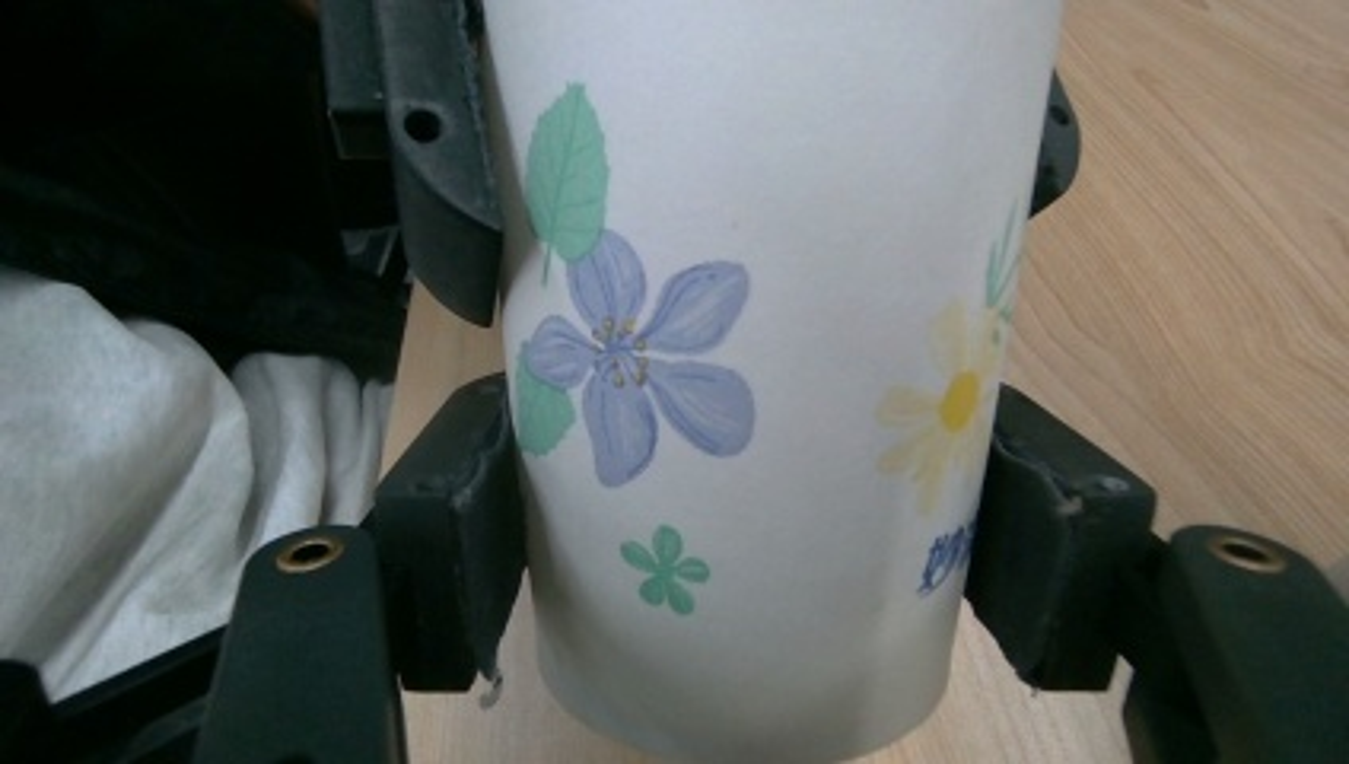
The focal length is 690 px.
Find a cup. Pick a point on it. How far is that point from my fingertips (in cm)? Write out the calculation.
Where the fingertips would meet: pixel (727, 421), depth ≈ 11.2 cm
Cup: pixel (765, 151), depth ≈ 5.4 cm
Ahead = object depth - fingertip depth = 5.4 - 11.2 = -5.8 cm
Right of the fingertips ≈ -0.2 cm
Down from the fingertips ≈ -2.5 cm
Distance = √(ahead² + right² + down²) = √((-5.8)² + (-0.2)² + (-2.5)²) = 6.3 cm
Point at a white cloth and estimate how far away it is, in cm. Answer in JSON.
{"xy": [170, 466], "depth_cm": 23.2}
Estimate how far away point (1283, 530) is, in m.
0.181
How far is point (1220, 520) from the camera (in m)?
0.185
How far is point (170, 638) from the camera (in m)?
0.180
